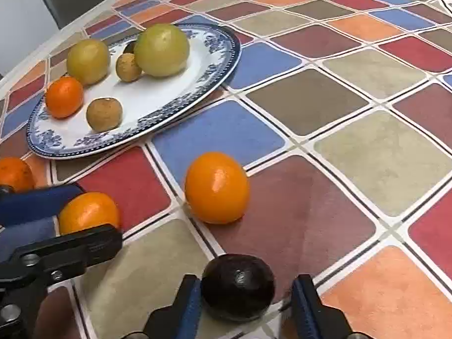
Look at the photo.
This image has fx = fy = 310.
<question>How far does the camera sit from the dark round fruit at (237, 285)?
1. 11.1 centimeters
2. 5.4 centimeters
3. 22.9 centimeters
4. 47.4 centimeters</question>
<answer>1</answer>
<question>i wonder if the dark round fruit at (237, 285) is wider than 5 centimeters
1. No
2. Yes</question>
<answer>1</answer>
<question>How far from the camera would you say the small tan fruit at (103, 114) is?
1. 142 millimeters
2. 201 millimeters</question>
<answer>2</answer>
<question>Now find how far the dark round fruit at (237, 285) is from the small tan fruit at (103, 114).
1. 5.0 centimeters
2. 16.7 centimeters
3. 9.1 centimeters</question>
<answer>2</answer>
